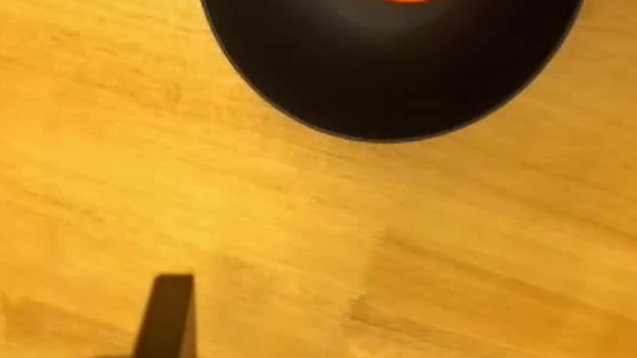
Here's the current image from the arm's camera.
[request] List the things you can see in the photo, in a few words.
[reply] Black bowl, something orange inside it, wooden surface, dark gripper part
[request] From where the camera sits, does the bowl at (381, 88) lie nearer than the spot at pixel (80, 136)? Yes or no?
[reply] yes
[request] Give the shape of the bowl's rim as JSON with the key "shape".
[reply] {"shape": "round"}
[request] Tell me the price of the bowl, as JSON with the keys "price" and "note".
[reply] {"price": null, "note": "can't tell from the photo"}
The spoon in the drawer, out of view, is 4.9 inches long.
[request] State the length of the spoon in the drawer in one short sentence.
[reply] The spoon in the drawer is 4.9 inches long.
